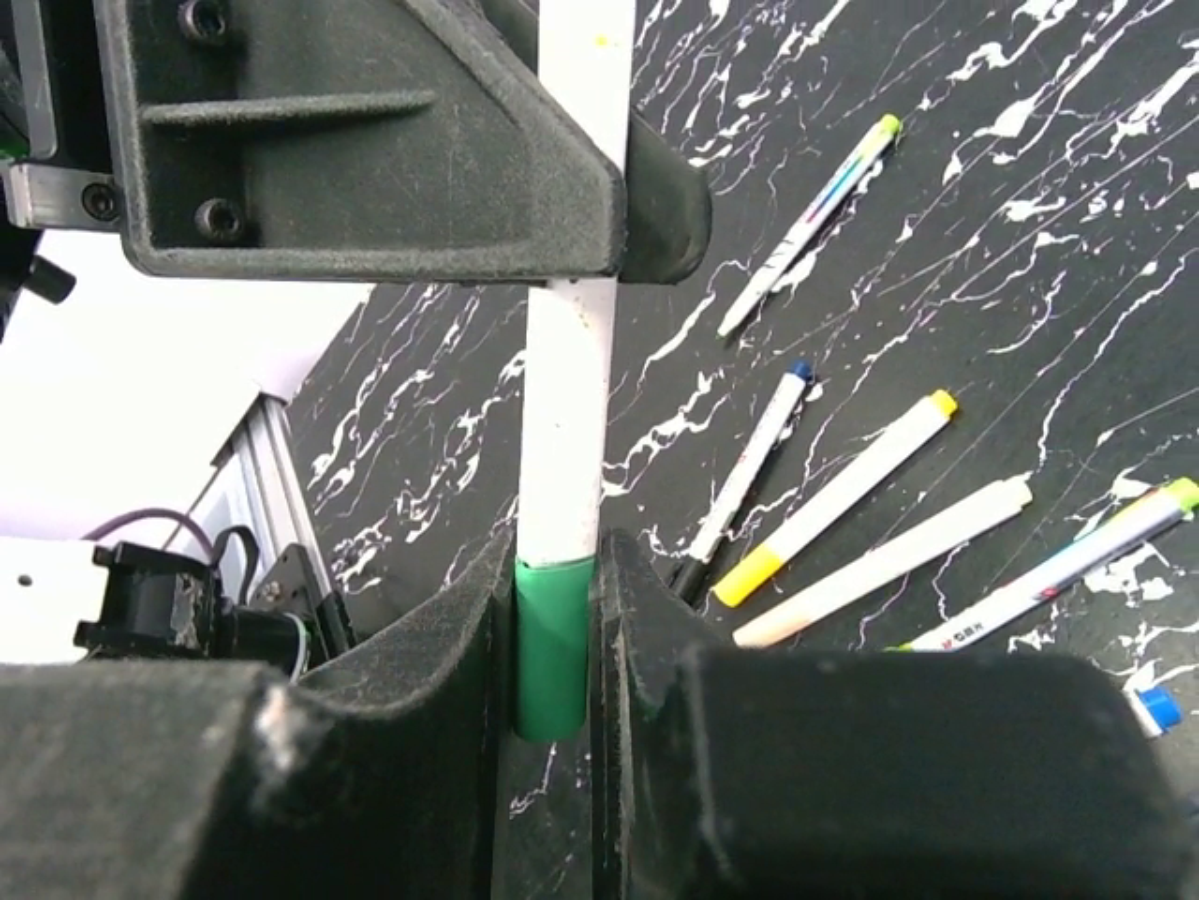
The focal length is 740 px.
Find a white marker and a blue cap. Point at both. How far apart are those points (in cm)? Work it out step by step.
White marker: at (888, 126), depth ~ 34.5 cm
Blue cap: at (1164, 707), depth ~ 20.9 cm
Gap across the image ~ 22.9 cm
Depth gap = 34.5 - 20.9 = 13.6 cm
Total distance = sqrt(gap across the image**2 + depth gap**2) = sqrt(22.9**2 + 13.6**2) = 26.6 cm
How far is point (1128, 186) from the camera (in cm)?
27.4
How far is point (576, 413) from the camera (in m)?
0.109
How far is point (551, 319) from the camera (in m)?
0.106
